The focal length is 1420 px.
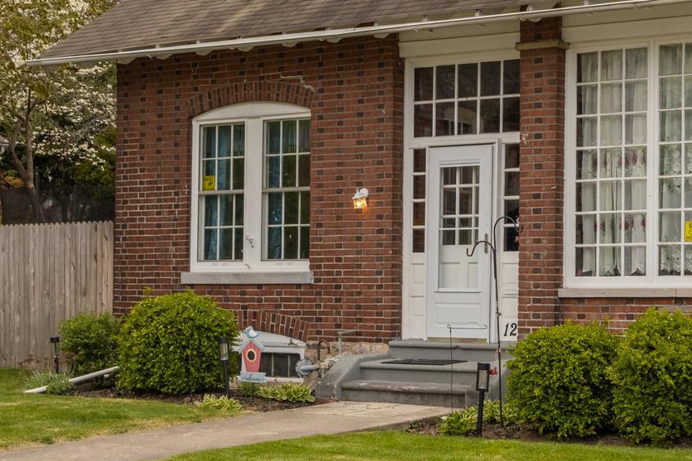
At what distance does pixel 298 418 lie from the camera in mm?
13815

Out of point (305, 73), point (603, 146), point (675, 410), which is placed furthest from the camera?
point (305, 73)

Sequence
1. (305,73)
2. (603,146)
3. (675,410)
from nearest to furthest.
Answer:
(675,410), (603,146), (305,73)

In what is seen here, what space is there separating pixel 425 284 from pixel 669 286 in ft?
10.5

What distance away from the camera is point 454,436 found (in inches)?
491

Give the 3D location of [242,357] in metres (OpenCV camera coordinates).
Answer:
(-1.13, 1.43, 16.27)

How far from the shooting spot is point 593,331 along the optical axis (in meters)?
12.4

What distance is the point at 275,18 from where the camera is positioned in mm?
16557

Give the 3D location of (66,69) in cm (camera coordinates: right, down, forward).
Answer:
(-622, -363, 3308)

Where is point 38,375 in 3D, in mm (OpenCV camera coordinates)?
(-3674, 1746, 17893)

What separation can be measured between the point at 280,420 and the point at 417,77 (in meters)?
4.29

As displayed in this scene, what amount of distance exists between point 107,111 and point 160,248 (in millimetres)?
17742

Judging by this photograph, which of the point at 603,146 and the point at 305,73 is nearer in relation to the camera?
the point at 603,146

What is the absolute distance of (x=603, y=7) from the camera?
1297 cm

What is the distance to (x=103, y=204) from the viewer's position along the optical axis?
38.1m

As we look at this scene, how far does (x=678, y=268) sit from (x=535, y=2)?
2.93 meters

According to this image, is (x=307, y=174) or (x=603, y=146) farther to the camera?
(x=307, y=174)

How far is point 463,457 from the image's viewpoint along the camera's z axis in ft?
36.4

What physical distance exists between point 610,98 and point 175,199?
615 cm

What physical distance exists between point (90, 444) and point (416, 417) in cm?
312

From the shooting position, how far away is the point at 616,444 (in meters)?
11.9

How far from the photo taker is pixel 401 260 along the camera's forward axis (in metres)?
15.7
